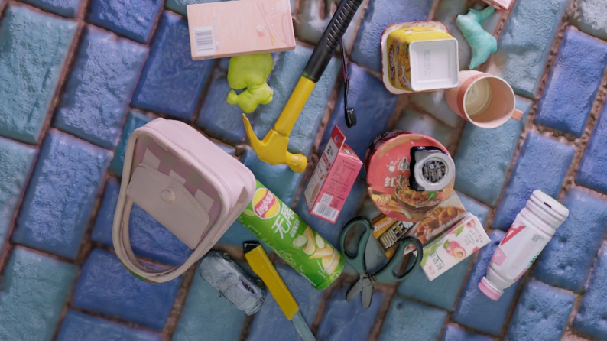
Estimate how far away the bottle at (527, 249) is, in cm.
118.3
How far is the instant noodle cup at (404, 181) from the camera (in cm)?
110.9
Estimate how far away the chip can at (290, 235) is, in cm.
110.9
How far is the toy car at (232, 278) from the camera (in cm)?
111.8
